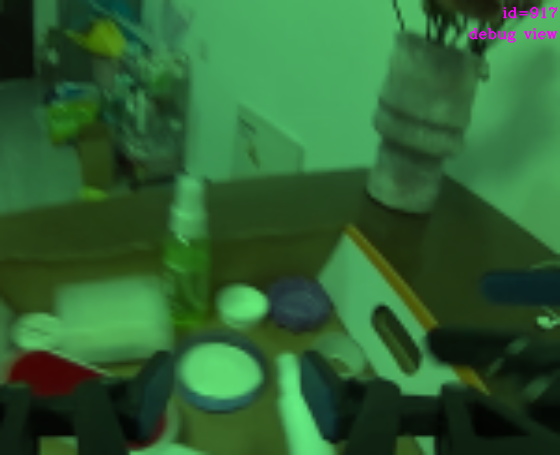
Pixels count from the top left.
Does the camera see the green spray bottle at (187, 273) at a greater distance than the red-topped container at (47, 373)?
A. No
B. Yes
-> B
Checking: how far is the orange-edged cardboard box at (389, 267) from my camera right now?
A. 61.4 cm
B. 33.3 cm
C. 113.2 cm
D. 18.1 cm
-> B
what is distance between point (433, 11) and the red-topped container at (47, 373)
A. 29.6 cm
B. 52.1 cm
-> B
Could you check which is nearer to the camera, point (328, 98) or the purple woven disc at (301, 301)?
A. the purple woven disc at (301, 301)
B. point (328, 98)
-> A
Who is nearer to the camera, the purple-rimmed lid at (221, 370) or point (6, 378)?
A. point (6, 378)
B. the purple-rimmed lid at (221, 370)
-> A
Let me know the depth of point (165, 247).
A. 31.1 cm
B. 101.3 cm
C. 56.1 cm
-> A
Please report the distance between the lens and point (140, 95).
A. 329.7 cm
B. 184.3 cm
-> B
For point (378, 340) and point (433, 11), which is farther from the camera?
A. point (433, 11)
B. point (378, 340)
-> A
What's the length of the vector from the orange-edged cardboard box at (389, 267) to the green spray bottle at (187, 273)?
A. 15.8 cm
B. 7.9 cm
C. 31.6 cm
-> A
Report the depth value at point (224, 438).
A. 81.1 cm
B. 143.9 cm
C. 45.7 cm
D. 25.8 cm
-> D
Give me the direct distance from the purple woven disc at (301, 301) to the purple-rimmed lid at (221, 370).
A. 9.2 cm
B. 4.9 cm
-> A
